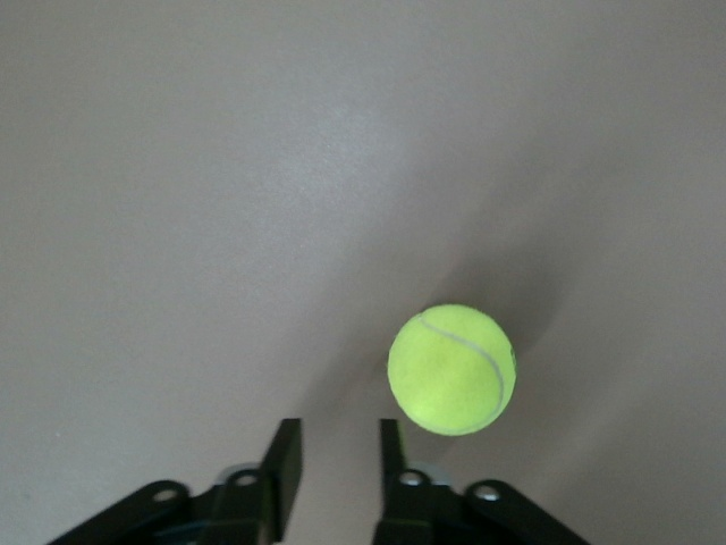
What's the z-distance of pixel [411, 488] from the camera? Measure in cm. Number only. 11.3
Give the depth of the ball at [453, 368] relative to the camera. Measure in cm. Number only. 16.3
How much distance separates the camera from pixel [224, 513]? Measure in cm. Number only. 9.9
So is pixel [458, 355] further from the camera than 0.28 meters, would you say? no
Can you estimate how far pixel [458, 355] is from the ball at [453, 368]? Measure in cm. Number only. 0.5
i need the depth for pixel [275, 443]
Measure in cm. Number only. 14.2
